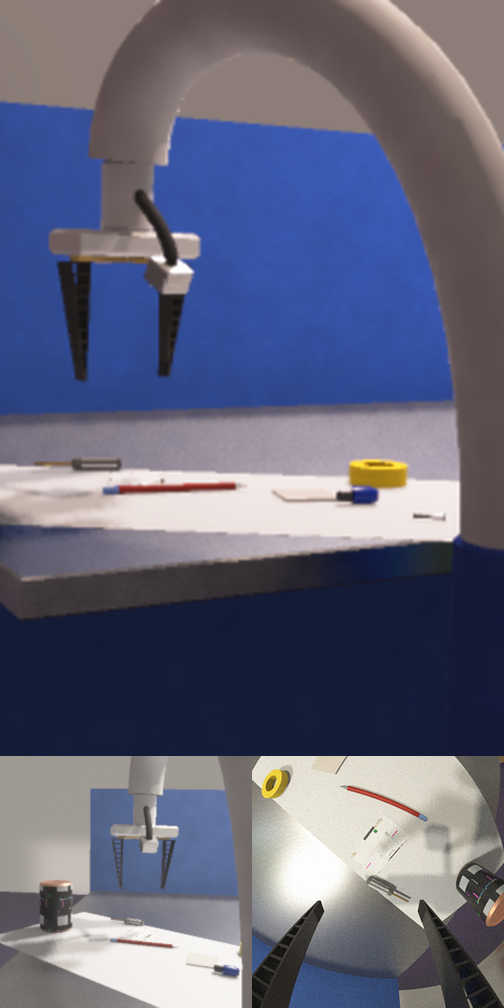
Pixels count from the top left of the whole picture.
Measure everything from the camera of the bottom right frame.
Need the closer of the card near [380, 844] and point [370, 797] to the camera.
1. the card near [380, 844] 2. point [370, 797]
Answer:
2
Tell me the distance from the camera to the can near [482, 892].
1. 2.7 inches 2. 20.6 inches 3. 5.3 inches 4. 10.4 inches
Answer:
3
Tell me the depth offset from the pen near [385, 801] to point [449, 875].
1. 4.7 inches 2. 9.5 inches 3. 2.4 inches
Answer:
3
The tile near [328, 763] is how far from the camera?
1. 4.5 inches 2. 2.6 inches
Answer:
1
Compare point [423, 855] with point [470, 925]: which one is closer to the camera?
1. point [470, 925] 2. point [423, 855]
Answer:
2
Which is nearer to the camera, would you say: point [382, 830] or point [364, 866]?
1. point [382, 830] 2. point [364, 866]
Answer:
1
Depth to the screwdriver near [382, 888], please.
1. 16.5 inches 2. 8.0 inches
Answer:
2
Estimate the true distance between the can near [482, 892] and point [370, 797].
1. 8.5 inches 2. 4.6 inches 3. 2.5 inches 4. 1.4 inches
Answer:
1
